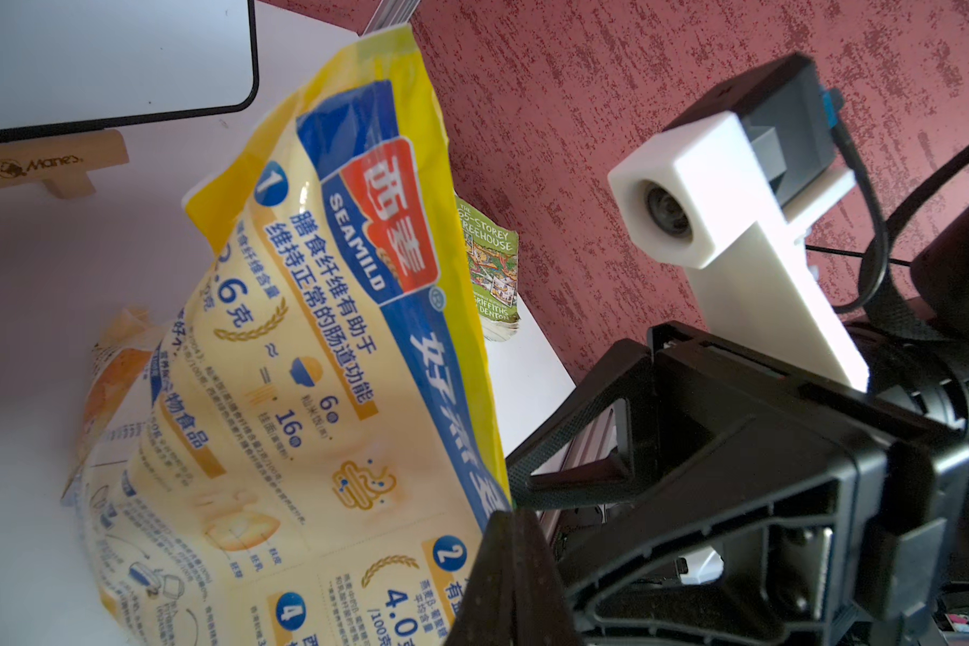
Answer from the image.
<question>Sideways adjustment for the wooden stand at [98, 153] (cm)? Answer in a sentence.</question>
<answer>I need to move sideways to line up with the wooden stand at [98, 153], and the move is 26.0 centimetres left.</answer>
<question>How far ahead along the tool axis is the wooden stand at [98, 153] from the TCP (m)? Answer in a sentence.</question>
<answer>For the fingertips to be even with the wooden stand at [98, 153], the arm must advance 0.185 metres.</answer>
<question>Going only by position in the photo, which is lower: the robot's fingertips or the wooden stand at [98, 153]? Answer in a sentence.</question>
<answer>In the photo, the robot's fingertips appear lower than the wooden stand at [98, 153].</answer>
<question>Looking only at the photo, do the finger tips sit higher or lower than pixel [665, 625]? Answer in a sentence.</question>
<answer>The finger tips are higher in the photo.</answer>
